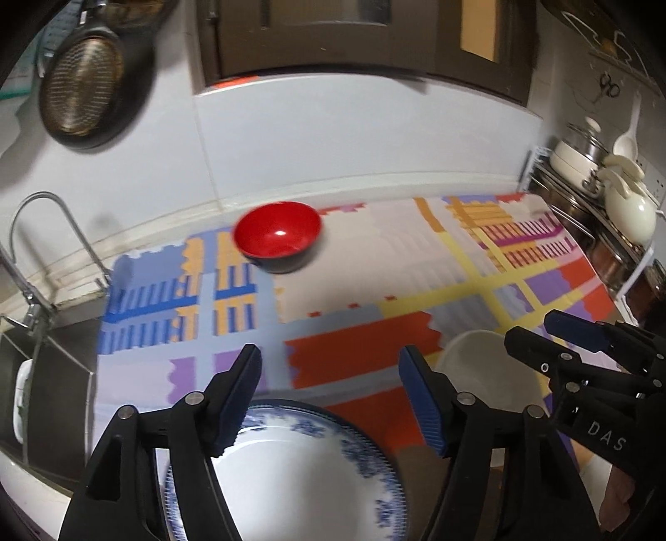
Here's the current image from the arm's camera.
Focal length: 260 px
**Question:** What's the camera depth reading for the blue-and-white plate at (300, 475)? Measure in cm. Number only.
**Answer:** 17.9

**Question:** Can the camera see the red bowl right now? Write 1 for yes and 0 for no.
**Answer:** 1

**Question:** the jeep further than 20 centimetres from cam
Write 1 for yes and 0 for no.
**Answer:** not visible

